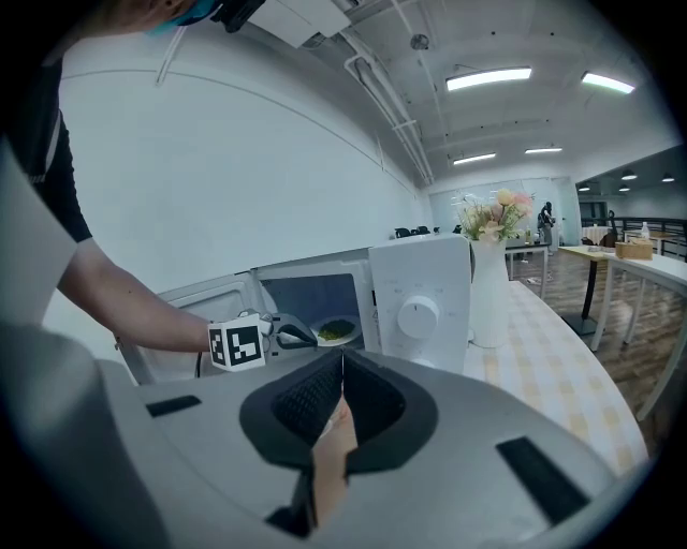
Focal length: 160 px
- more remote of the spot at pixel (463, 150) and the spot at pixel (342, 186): spot at pixel (463, 150)
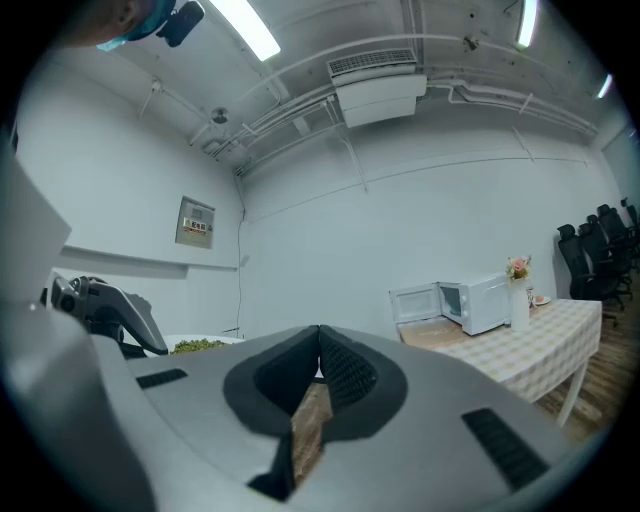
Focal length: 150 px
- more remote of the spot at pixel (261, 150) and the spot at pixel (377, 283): spot at pixel (261, 150)
